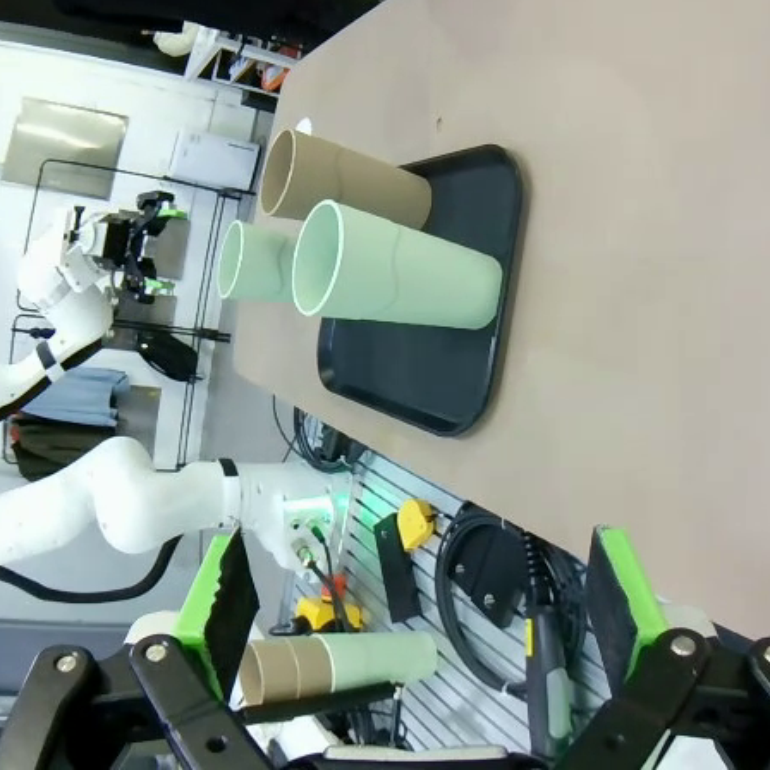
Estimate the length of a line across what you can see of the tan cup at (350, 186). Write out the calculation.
Real size ≈ 16.9 cm
Endpoints: (265, 169), (431, 202)
Size in pixels = sqrt((431 - 265)^2 + (202 - 169)^2) = 169 px
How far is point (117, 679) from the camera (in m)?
0.09
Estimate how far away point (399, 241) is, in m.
0.45
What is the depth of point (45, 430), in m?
3.54
